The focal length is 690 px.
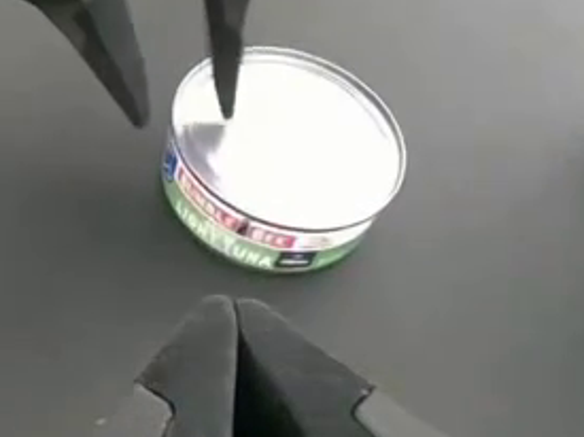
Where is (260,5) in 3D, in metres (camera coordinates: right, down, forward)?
(-0.017, -0.106, 0.345)

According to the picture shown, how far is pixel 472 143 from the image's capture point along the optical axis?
1.072 feet

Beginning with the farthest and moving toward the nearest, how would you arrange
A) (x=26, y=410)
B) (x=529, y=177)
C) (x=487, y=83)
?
(x=487, y=83) > (x=529, y=177) > (x=26, y=410)

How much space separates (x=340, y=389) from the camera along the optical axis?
0.077 metres

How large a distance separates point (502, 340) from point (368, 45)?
6.16 inches

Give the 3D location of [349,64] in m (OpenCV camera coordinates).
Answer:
(0.026, -0.073, 0.337)

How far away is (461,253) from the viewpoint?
287 mm

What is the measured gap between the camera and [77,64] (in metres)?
0.289

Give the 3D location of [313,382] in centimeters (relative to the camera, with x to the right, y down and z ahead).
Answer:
(0.2, 1.8, 7.8)

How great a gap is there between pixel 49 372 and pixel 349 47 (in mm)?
213

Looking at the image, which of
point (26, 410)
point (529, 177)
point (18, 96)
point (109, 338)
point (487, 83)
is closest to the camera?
point (26, 410)

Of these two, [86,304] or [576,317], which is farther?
[576,317]

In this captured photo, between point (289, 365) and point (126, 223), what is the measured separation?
0.180 meters

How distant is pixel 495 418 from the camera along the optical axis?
0.815 feet

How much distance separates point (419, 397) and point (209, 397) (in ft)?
0.603

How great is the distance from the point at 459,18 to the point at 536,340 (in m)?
0.186

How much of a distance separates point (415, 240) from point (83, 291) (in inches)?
5.14

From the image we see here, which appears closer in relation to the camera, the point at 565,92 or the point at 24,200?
the point at 24,200

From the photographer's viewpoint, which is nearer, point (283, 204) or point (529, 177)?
point (283, 204)

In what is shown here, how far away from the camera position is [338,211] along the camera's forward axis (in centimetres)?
23.6

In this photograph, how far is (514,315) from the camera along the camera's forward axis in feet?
0.908

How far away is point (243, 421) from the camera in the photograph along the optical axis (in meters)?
0.090

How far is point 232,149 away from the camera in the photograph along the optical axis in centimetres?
23.9
